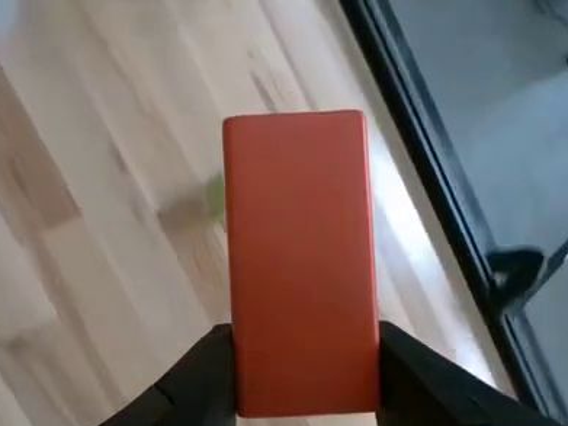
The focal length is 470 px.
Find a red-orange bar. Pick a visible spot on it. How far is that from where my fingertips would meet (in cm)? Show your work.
Where the fingertips would meet: pixel (302, 342), depth ~ 10.9 cm
Red-orange bar: pixel (297, 175), depth ~ 9.6 cm
Ahead = object depth - fingertip depth = 9.6 - 10.9 = -1.3 cm
Right of the fingertips ~ -0.2 cm
Down from the fingertips ~ -3.6 cm
Distance = sqrt(ahead**2 + right**2 + down**2) = sqrt((-1.3)**2 + (-0.2)**2 + (-3.6)**2) = 3.8 cm
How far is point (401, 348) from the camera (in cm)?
9.0
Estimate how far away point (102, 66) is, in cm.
33.1
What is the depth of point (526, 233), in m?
2.16
